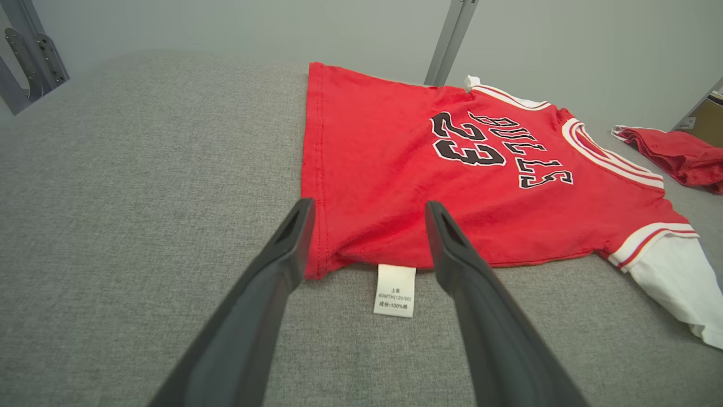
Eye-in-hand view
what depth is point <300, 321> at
0.157 m
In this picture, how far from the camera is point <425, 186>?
0.236 m
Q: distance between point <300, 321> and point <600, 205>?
0.304 m
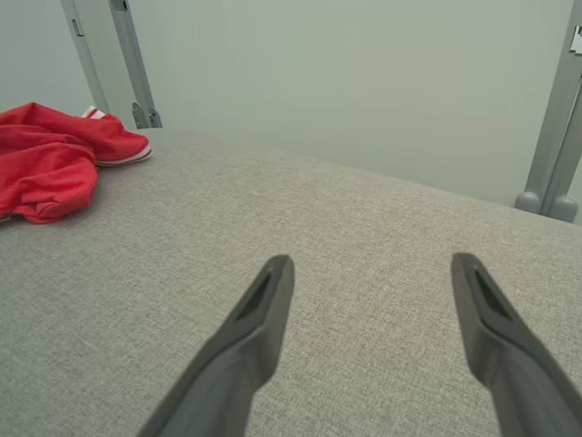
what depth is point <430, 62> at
0.632 m
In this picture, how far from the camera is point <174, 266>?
0.316 m
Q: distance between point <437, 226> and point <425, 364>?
0.152 m
